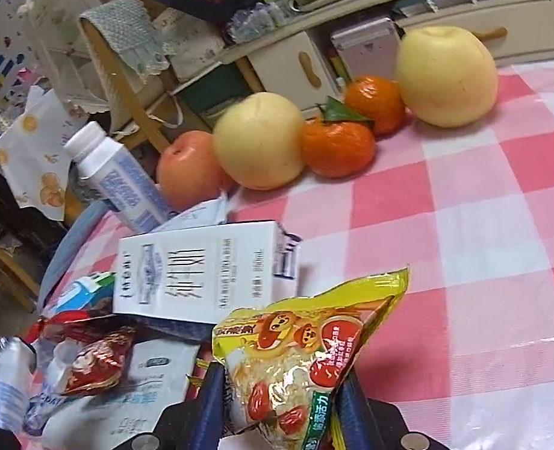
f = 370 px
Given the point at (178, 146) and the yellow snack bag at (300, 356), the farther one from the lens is the point at (178, 146).
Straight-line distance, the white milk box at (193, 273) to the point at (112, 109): 51.1 inches.
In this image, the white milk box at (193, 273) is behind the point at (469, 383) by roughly 3.1 inches.
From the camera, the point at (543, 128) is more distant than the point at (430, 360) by 2.6 inches.
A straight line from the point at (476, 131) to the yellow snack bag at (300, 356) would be 8.9 inches long.
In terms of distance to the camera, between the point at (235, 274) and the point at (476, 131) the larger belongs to the point at (476, 131).
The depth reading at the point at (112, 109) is 49.9 inches.
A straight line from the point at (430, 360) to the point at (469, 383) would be 0.8 inches long.
